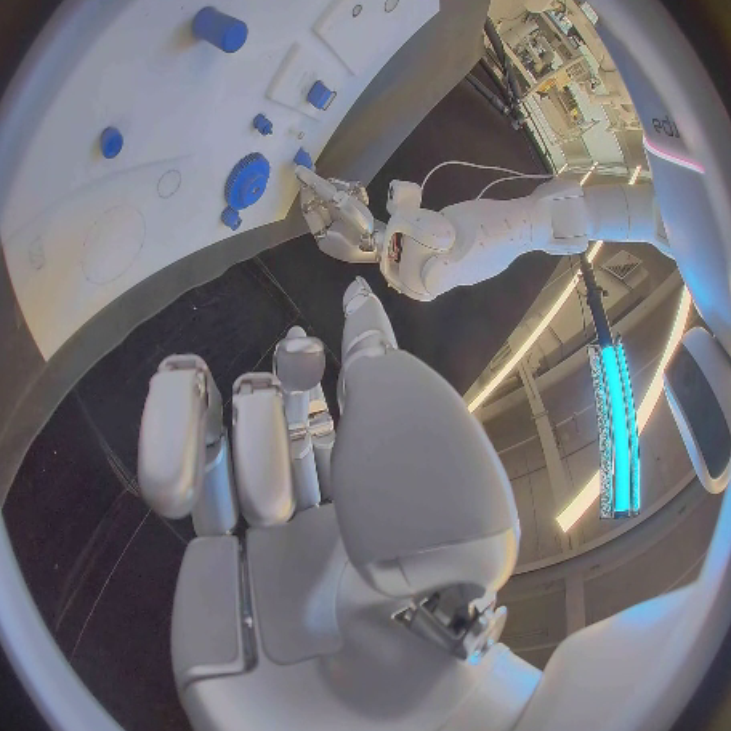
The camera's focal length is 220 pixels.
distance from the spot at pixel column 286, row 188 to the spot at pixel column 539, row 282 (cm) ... 157
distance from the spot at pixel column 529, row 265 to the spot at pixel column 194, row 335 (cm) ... 175
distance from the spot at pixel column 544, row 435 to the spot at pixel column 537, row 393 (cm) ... 43
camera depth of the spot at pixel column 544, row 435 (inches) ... 75
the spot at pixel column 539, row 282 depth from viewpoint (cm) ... 115
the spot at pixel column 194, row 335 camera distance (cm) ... 57
